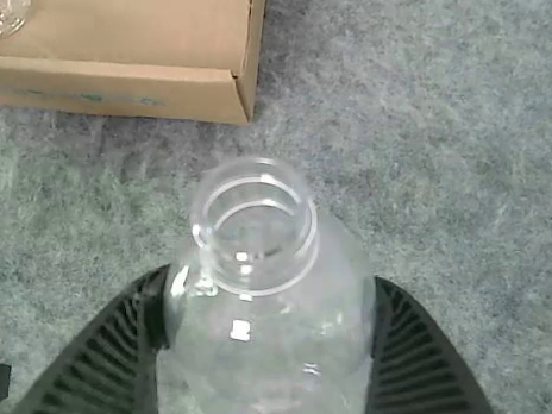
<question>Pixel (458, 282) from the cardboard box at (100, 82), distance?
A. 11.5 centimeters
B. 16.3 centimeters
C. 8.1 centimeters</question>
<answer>B</answer>
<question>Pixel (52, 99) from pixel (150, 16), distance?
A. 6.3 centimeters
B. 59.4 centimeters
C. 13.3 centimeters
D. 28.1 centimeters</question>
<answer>A</answer>
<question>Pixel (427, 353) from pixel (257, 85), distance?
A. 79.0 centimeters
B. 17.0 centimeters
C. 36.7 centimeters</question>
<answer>B</answer>
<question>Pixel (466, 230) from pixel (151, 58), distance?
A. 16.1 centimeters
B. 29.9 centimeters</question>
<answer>A</answer>
